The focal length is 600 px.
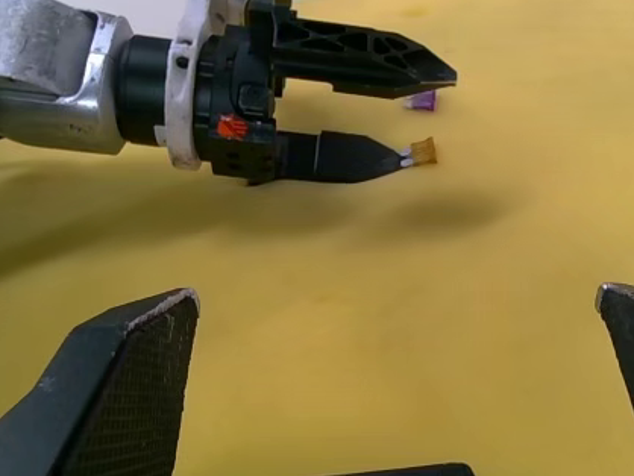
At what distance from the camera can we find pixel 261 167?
28.5cm

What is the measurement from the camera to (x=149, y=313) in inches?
3.38

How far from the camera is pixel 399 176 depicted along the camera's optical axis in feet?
0.998

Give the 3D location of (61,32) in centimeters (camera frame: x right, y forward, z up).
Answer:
(-11.4, 27.5, 9.1)

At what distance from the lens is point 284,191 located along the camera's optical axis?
0.988 feet

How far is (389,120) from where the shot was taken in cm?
34.2

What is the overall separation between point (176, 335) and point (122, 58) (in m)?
0.223

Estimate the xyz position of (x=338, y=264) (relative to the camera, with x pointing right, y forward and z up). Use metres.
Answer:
(0.010, 0.263, -0.012)

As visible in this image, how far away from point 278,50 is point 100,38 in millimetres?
85

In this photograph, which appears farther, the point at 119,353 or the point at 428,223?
the point at 428,223

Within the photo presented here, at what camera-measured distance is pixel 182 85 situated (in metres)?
0.267

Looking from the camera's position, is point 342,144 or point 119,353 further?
point 342,144

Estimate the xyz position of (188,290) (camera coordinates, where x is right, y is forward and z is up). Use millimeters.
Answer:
(-22, 105, -9)

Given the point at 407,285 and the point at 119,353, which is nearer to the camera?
the point at 119,353

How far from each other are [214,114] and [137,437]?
0.212 meters

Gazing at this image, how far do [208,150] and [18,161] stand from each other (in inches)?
5.39

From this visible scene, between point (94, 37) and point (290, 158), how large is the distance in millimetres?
108

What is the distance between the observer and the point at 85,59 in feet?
0.911

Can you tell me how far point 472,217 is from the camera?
0.279 metres

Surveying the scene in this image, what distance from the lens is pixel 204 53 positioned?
0.272 m

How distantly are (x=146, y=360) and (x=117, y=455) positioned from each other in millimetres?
13
